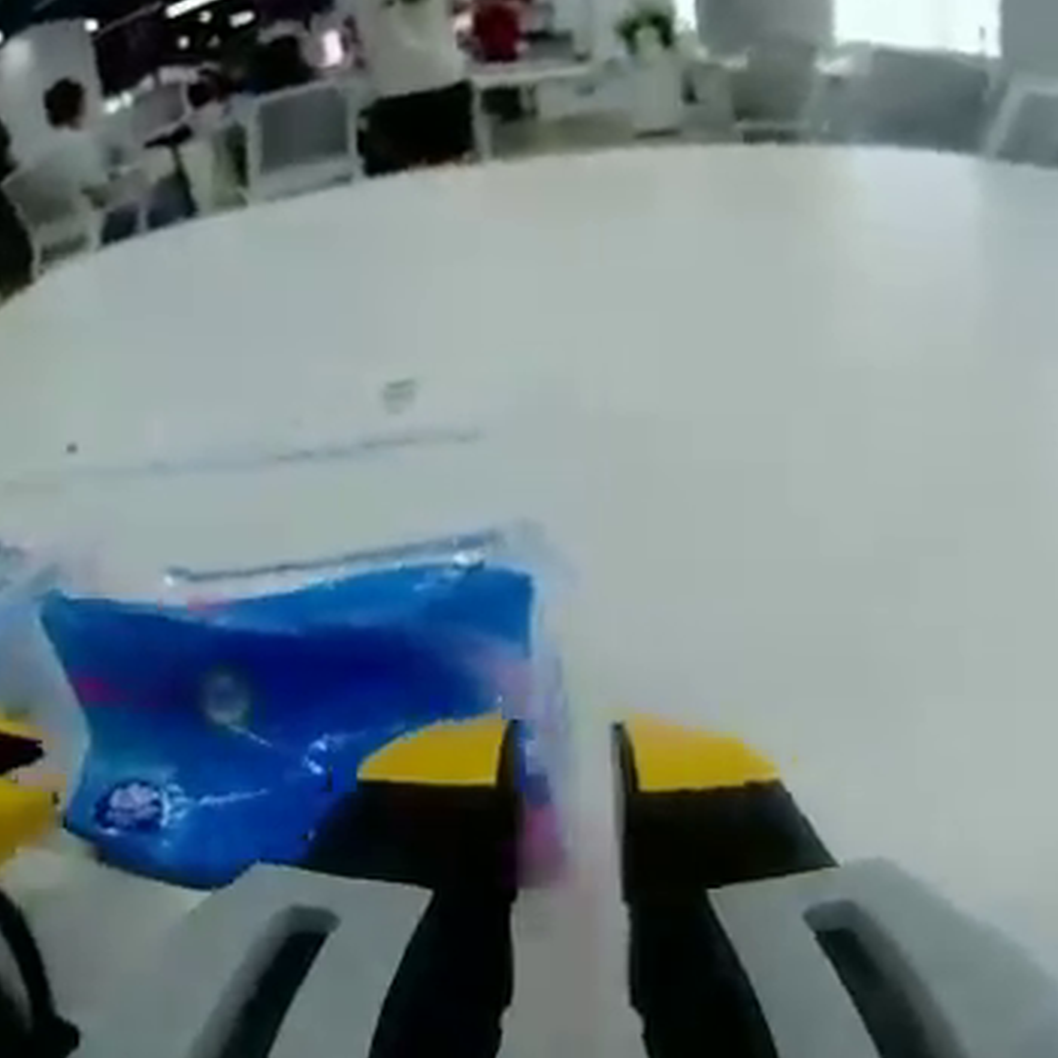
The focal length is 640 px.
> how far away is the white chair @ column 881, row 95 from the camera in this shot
Along the camera's viewing axis, the white chair @ column 881, row 95 is 161.9 cm out.
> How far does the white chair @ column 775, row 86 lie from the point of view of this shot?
The depth of the white chair @ column 775, row 86 is 220.8 cm.
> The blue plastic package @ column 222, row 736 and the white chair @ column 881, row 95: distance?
The real-world distance between the blue plastic package @ column 222, row 736 and the white chair @ column 881, row 95 is approximately 217.9 cm.
